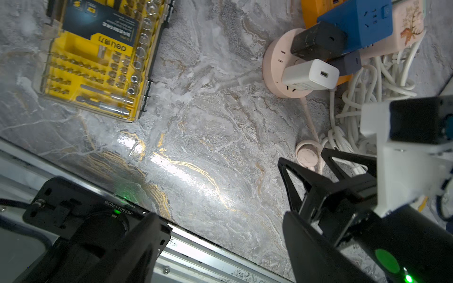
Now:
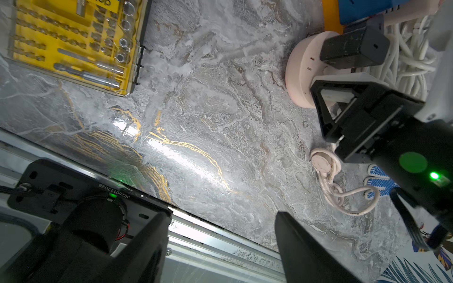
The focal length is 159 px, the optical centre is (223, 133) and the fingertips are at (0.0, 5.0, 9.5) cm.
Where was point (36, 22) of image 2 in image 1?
[65, 64]
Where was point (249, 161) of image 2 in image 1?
[245, 179]
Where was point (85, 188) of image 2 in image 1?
[93, 204]
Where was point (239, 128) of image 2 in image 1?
[236, 149]
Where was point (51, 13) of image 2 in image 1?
[77, 56]
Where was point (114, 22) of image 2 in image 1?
[128, 62]
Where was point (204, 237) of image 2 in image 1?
[203, 256]
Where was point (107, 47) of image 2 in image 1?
[120, 82]
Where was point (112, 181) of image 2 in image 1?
[117, 198]
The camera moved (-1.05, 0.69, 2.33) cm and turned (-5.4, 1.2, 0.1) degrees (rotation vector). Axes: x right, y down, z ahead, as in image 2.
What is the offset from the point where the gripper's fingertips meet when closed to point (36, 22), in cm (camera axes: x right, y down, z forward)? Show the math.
Same point in image 1: (65, 64)
Lens distortion: small
With the camera's turn undone = (65, 64) rotated by (5.4, -1.2, -0.1) degrees = (50, 44)
Parallax in y = 44 - 22 = 22 px
Pixels from centre = 44 - 133 = -89 px
Depth = (focal length * move down - pixels from centre * move ahead) / parallax = (159 * 0.69 - (-89) * 2.33) / 22 = (109.71 - (-207.37)) / 22 = 317.08 / 22 = 14.4 cm
Right of the camera: about -17.1 cm
Down from the camera: about -9.5 cm
Offset = (right, down, depth) - fingertips = (-17.1, -9.5, 14.4) - (0.0, 5.0, 9.5) = (-17.1, -14.5, 4.9) cm
If I closed now, would that point be between the fingertips? no
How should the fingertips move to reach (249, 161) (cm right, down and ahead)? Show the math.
Same point in image 1: (245, 179)
Lens distortion: small
With the camera's turn undone = (245, 179) rotated by (5.4, -1.2, -0.1) degrees = (241, 163)
Parallax in x = 241 - 249 = -8 px, too small to triangulate
Depth: about 28.8 cm
Right of the camera: about 4.8 cm
Down from the camera: about 4.6 cm
Offset = (right, down, depth) - fingertips = (4.8, 4.6, 28.8) - (0.0, 5.0, 9.5) = (4.8, -0.4, 19.3) cm
If I closed now, would that point be between the fingertips? no
